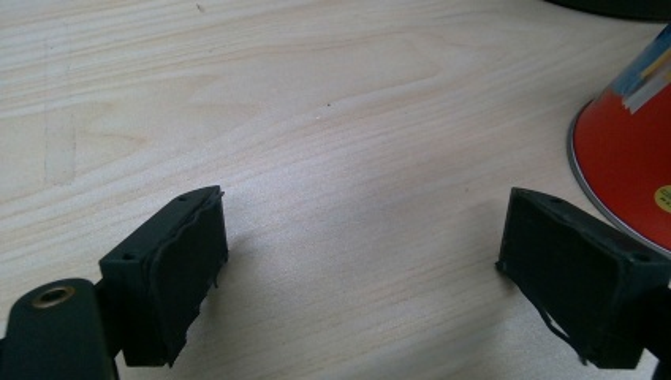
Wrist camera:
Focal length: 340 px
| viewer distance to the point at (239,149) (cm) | 12.6 |
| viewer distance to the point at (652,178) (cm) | 9.5 |
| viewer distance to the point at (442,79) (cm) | 14.2 |
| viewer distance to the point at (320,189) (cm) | 11.8 |
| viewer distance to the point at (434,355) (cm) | 9.5 |
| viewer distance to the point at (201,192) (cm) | 8.7 |
